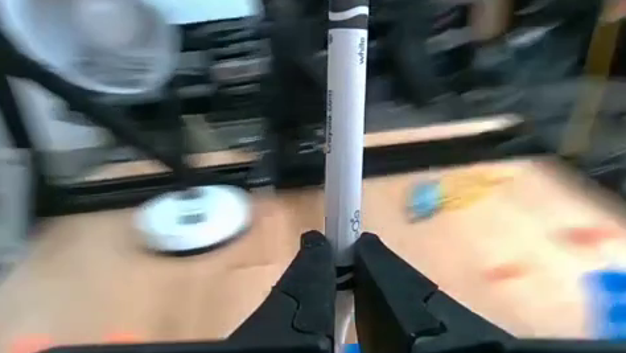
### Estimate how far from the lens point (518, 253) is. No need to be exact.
17 inches

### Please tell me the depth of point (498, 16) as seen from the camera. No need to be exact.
80 inches

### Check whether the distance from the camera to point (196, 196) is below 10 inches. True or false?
false

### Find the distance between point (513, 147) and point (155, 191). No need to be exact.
21 inches

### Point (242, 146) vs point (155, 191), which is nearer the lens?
point (155, 191)

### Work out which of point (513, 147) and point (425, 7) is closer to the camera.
point (425, 7)

